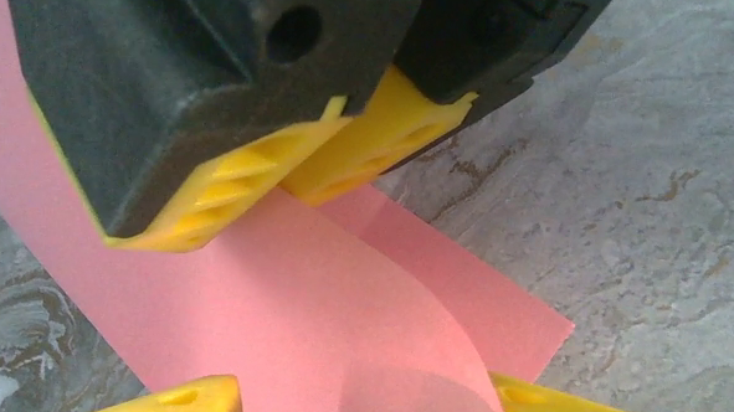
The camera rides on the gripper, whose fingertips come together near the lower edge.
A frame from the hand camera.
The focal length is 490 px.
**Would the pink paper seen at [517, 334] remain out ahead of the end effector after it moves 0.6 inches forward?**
Yes.

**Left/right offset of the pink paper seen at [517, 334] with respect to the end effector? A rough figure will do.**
2 inches right.

